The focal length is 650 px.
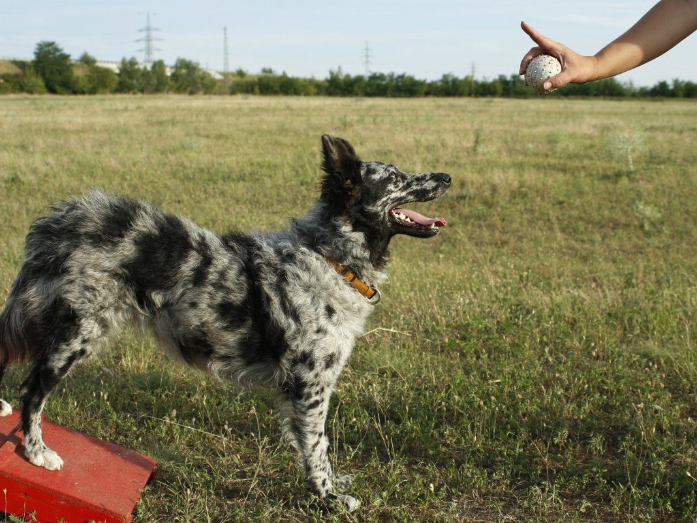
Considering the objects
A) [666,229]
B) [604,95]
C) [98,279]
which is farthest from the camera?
[604,95]

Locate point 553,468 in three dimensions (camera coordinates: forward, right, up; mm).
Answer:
(4189, 1327, -1337)

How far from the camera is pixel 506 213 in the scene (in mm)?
10940

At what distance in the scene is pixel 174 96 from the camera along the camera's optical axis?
57.2 meters

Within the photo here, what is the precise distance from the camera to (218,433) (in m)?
4.60

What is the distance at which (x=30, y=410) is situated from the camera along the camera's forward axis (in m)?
3.62

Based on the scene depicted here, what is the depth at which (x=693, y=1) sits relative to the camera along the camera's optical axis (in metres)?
3.19

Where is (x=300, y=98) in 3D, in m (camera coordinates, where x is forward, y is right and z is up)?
(58.38, -4.32, 14.69)

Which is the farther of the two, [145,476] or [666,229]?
[666,229]

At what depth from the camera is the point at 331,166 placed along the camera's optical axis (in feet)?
13.2

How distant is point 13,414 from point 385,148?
13.4m

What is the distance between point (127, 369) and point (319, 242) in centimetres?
227

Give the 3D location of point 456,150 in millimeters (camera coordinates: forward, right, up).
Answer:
(16291, 2714, 2788)

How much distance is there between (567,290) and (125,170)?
9614 millimetres

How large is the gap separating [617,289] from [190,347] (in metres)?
5.28

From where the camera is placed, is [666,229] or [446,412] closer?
[446,412]

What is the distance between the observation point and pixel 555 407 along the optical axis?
4.74 metres

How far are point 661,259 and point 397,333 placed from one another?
4.69 m

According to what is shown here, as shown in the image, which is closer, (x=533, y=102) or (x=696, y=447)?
(x=696, y=447)

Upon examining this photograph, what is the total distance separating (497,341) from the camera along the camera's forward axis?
18.7 feet

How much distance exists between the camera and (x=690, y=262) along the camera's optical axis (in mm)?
8491

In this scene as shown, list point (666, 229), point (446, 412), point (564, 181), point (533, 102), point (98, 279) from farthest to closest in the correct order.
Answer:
point (533, 102)
point (564, 181)
point (666, 229)
point (446, 412)
point (98, 279)

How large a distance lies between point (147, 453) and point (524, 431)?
255 cm
